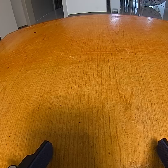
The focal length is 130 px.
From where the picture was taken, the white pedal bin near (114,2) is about 81.6 in away.
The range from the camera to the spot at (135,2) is 109.0 in.
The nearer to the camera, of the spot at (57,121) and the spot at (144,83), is the spot at (57,121).
